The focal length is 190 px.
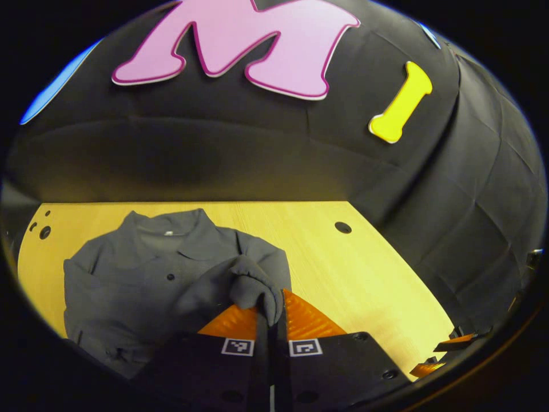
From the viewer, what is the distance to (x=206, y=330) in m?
0.074

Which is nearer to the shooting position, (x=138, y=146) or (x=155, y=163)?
(x=138, y=146)

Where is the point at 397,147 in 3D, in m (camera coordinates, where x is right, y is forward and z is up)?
(0.366, 0.431, 0.199)

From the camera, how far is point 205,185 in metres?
0.379

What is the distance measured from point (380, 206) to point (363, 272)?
40.2 cm

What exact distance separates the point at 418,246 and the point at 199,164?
33.08 inches

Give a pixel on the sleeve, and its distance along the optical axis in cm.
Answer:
[245, 283], 12.0 cm

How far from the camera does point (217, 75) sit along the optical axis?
0.638 ft

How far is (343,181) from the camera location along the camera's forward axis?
51.1 cm

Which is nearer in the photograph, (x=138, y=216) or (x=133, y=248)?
(x=133, y=248)

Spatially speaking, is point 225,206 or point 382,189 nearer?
point 225,206

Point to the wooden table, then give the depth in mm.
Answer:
(377, 280), 349 mm

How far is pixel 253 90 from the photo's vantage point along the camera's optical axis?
9.20 inches

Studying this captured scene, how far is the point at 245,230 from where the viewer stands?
395 mm

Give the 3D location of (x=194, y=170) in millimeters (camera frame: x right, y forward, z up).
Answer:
(-160, 335, 81)

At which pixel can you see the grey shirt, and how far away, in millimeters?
(136, 274), 222 millimeters

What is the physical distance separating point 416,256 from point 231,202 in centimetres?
77.0

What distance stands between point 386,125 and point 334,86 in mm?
190

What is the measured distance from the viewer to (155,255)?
10.69 inches

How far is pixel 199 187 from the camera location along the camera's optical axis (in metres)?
0.379
